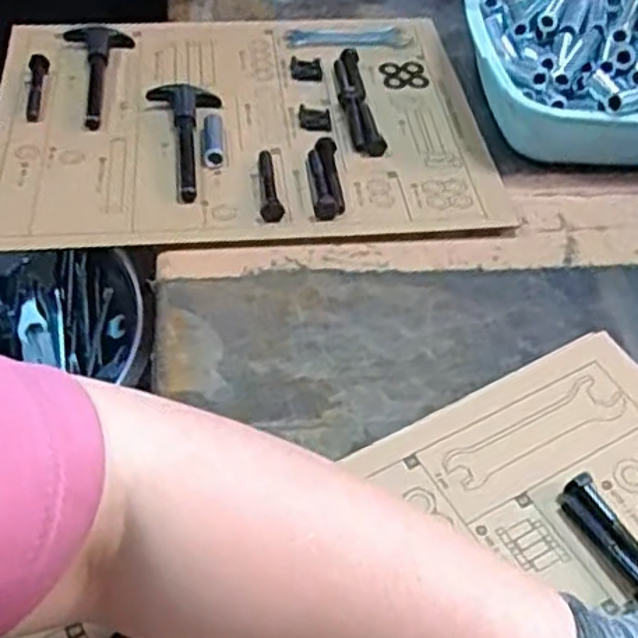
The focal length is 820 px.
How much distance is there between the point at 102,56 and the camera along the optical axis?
717 millimetres

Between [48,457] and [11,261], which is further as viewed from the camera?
[11,261]

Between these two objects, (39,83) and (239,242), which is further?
(39,83)

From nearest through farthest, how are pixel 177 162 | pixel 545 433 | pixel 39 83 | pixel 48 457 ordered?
pixel 48 457, pixel 545 433, pixel 177 162, pixel 39 83

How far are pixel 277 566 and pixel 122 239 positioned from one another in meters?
0.354

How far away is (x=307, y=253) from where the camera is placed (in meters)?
0.567

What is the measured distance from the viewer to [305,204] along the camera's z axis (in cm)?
59.5

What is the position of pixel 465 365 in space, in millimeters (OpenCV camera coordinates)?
(91, 29, 505)

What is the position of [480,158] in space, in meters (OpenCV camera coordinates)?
(0.127, -0.125, 0.652)

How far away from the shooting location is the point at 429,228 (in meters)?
0.585

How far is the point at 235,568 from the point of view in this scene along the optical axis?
25.3cm

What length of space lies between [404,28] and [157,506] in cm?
64.1

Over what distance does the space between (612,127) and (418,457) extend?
0.324 m

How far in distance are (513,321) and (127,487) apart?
34.5cm

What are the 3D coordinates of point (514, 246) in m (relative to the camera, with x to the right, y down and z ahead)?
(0.137, -0.050, 0.579)

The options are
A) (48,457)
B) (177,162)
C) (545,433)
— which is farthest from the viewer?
(177,162)

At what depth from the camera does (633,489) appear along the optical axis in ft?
1.407

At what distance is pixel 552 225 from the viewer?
0.599 m

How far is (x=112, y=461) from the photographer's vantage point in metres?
0.243

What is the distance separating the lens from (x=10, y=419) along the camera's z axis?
0.226 meters

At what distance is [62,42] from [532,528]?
58.3 centimetres

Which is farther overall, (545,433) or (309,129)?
(309,129)

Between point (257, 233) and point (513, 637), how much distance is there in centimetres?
35.7
